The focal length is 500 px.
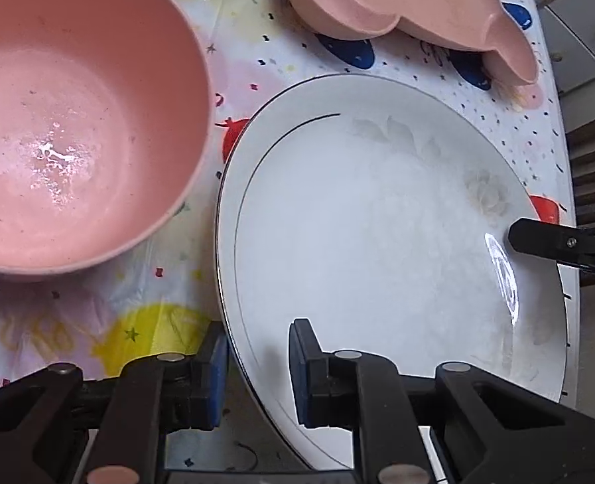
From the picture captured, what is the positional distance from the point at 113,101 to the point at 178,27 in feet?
0.143

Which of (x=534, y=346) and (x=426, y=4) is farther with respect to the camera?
(x=426, y=4)

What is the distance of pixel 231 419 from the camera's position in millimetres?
187

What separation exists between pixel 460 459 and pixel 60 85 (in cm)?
18.0

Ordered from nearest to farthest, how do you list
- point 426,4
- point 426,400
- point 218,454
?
point 426,400 → point 218,454 → point 426,4

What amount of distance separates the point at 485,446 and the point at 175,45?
0.146 m

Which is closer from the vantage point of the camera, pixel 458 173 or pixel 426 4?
pixel 458 173

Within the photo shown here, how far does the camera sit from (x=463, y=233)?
24.0 centimetres

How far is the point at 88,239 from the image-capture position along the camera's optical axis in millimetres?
165

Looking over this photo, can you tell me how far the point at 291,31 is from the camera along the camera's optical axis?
0.253 metres

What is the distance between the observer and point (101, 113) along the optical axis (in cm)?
17.7

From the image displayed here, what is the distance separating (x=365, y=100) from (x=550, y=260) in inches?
5.35

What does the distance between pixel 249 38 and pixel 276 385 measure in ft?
0.546

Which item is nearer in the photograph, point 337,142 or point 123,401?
point 123,401

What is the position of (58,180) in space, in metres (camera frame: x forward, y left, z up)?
(0.167, 0.088, 0.022)

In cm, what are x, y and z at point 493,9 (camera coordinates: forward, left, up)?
(35.2, -16.4, 18.6)

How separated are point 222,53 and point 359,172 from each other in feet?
0.279

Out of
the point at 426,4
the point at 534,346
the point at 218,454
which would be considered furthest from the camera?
the point at 426,4

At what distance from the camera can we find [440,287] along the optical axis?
0.225 m

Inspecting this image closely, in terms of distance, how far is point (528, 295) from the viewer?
0.247 m

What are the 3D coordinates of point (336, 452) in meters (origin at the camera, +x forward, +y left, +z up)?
(0.169, -0.015, -0.076)

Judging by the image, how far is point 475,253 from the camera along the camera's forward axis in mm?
241

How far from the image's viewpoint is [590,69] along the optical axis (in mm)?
981
